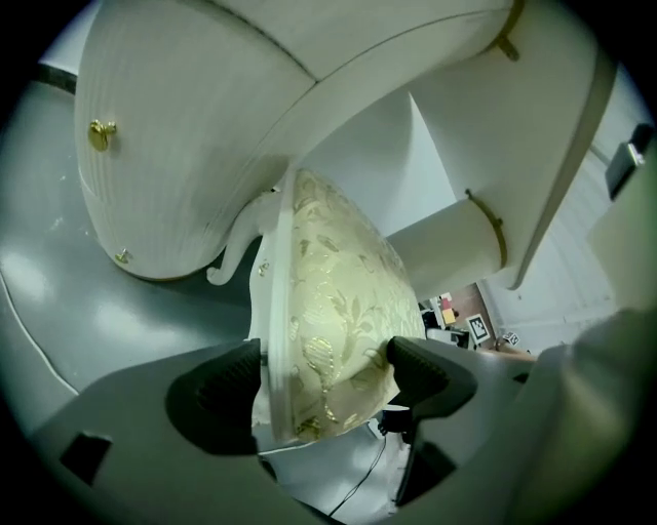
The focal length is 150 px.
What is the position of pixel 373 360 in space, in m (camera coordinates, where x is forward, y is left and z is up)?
(0.103, -0.033, -0.074)

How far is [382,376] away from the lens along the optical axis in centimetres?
10.5

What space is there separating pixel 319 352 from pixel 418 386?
67 millimetres

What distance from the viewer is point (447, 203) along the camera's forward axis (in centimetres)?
52.1

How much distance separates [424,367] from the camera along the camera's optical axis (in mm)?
69

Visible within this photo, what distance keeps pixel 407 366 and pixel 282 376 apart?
8.1 cm

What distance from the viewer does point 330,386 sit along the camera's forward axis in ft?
0.275

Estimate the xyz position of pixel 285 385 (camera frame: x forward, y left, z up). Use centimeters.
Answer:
(7.2, 2.4, -7.0)

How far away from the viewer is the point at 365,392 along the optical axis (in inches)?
3.82

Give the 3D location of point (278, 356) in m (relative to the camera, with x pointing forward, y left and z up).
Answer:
(0.078, 0.029, -0.054)

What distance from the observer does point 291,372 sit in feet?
0.247

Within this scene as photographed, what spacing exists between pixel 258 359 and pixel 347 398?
69mm

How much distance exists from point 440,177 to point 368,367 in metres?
0.664

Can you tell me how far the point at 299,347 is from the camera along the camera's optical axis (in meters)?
0.082

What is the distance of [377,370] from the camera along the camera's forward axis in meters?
0.104

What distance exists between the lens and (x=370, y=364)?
10.1 centimetres
